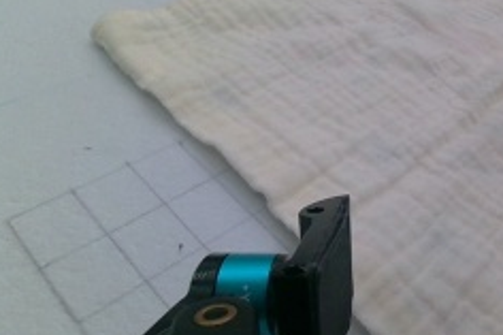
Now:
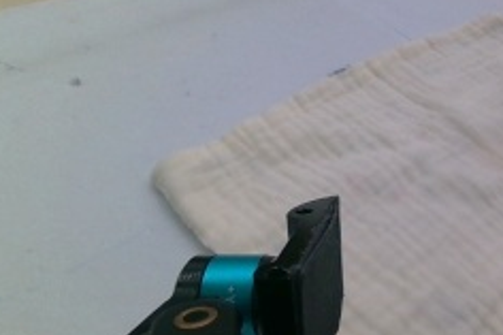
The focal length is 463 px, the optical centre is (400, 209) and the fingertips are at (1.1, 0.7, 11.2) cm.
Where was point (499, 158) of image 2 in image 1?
[446, 39]
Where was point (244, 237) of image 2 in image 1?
[181, 81]
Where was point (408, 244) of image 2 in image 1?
[348, 98]
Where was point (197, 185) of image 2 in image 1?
[137, 40]
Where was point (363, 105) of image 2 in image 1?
out of view
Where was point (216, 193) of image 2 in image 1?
[157, 49]
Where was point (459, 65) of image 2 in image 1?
out of view
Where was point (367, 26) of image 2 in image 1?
out of view
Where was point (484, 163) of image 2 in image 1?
[431, 41]
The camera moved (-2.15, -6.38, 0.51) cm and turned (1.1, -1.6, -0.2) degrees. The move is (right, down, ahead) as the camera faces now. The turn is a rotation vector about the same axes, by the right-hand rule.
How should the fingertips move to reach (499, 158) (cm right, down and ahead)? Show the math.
Match in image 1: (446, 39)
Lens distortion: small
Corrected for the turn = (446, 39) rotated by (-1.1, 1.6, 0.2) degrees = (459, 49)
Parallax in y = 49 − 158 = -109 px
Pixels from centre = 49 − 209 = -160 px
Depth = (focal length × move down − pixels from centre × move ahead) / parallax = (463 × (-6.38) − (-160) × 0.51) / (-109) = (-2953.94 − (-81.6)) / (-109) = -2872.34 / (-109) = 26.4 cm
Right of the camera = (x − centre x) × depth / focal length = (499 − 400) × 26.4 / 463 = 5.6 cm
Down from the camera = (y − centre y) × depth / focal length = (158 − 209) × 26.4 / 463 = -2.9 cm
Offset = (right, down, depth) − fingertips = (5.6, -2.9, 26.4) − (1.1, 0.7, 11.2) = (4.5, -3.6, 15.2) cm
Between the fingers? no
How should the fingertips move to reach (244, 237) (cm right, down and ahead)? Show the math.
Match in image 1: (181, 81)
Lens distortion: small
Corrected for the turn = (181, 81) rotated by (-1.1, 1.6, 0.2) degrees = (198, 91)
Parallax in y = 91 − 237 = -146 px
Pixels from centre = 91 − 209 = -118 px
Depth = (focal length × move down − pixels from centre × move ahead) / parallax = (463 × (-6.38) − (-118) × 0.51) / (-146) = (-2953.94 − (-60.18)) / (-146) = -2893.76 / (-146) = 19.8 cm
Right of the camera = (x − centre x) × depth / focal length = (244 − 400) × 19.8 / 463 = -6.7 cm
Down from the camera = (y − centre y) × depth / focal length = (237 − 209) × 19.8 / 463 = 1.2 cm
Offset = (right, down, depth) − fingertips = (-6.7, 1.2, 19.8) − (1.1, 0.7, 11.2) = (-7.8, 0.5, 8.6) cm
Between the fingers? no
